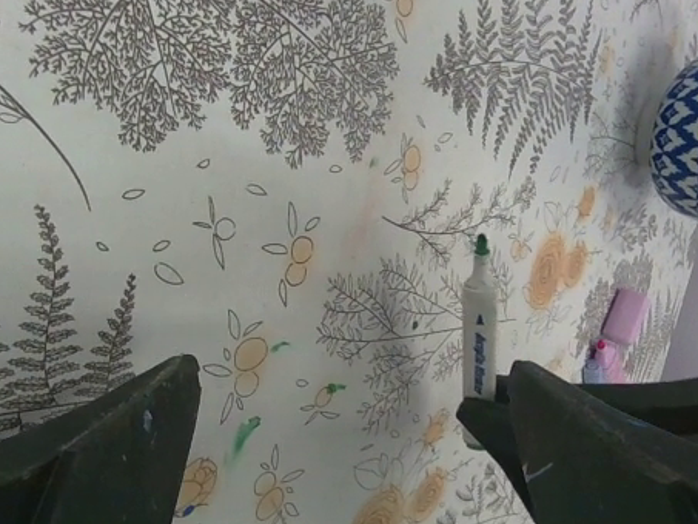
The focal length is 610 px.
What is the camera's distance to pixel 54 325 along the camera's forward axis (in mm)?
140

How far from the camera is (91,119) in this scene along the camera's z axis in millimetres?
137

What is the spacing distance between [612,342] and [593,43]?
22.1 centimetres

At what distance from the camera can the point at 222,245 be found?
0.562 ft

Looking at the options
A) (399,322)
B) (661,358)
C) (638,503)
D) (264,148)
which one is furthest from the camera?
(661,358)

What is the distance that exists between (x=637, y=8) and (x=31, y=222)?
352 mm

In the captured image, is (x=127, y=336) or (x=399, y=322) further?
(x=399, y=322)

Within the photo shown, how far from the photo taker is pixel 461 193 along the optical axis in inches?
10.12

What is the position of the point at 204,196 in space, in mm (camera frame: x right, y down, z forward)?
(-39, -17, 163)

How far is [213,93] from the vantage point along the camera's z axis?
15.9cm

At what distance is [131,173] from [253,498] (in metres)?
0.12

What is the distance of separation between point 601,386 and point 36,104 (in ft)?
0.64

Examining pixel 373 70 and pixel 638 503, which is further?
pixel 373 70

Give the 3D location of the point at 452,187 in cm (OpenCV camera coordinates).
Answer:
(4.3, -3.0, 25.1)

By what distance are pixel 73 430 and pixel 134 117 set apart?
0.258 feet

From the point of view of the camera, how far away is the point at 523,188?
29.8 centimetres

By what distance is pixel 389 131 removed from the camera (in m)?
0.21

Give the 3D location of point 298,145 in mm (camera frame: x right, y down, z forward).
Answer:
(-15, -35, 184)

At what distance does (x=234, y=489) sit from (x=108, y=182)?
108 millimetres

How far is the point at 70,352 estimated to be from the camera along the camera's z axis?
5.66 inches

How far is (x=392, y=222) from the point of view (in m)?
0.23

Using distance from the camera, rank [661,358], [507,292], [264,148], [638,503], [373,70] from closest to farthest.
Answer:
1. [638,503]
2. [264,148]
3. [373,70]
4. [507,292]
5. [661,358]

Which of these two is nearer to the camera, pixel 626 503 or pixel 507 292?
pixel 626 503
